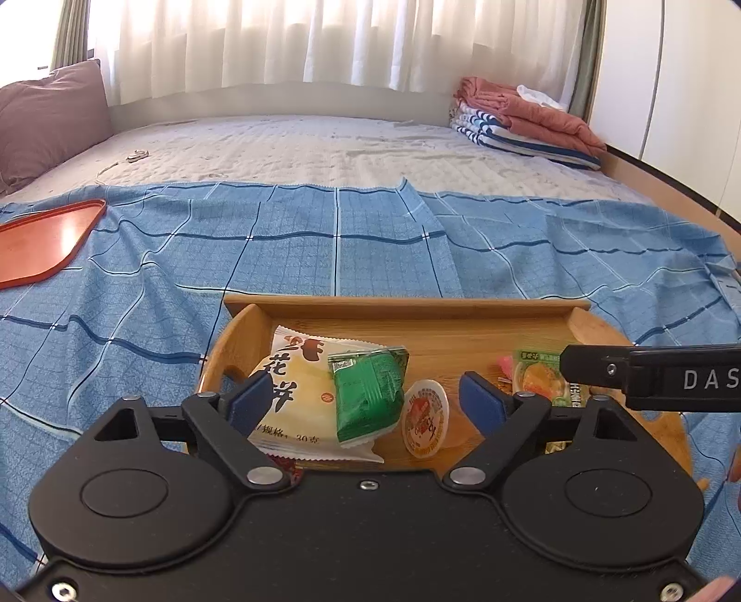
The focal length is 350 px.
Camera-frame coordinates of the small jelly cup (x right, y down, z forward), in centimetres?
3.3, 7.4, 19.0
